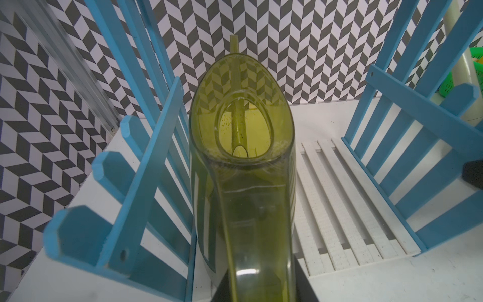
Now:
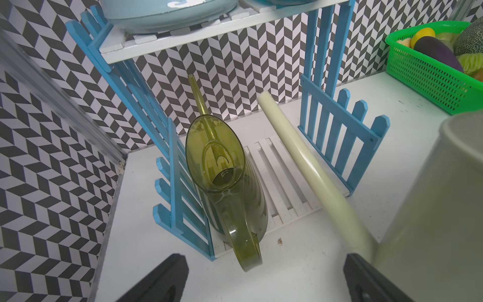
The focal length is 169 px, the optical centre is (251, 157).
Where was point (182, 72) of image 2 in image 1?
[206, 36]
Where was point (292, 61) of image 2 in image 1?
[335, 56]
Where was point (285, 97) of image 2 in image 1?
[317, 97]
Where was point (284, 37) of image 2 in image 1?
[332, 23]
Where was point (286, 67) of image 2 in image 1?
[326, 61]
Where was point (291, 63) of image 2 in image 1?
[333, 58]
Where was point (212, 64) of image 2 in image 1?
[242, 36]
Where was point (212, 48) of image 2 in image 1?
[247, 15]
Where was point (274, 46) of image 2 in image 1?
[319, 31]
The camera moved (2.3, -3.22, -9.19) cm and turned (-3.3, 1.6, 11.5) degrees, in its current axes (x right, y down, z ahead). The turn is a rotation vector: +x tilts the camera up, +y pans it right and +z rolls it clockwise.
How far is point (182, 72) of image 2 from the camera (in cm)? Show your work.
Match in image 1: (206, 36)
Lens distortion: small, but non-square pixels can throw off triangulation
Depth by eye ~ 44.2 cm
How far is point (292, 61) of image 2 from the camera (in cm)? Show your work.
Match in image 1: (335, 56)
Lens distortion: small, but non-square pixels can throw off triangulation
Depth by eye ~ 51.8 cm
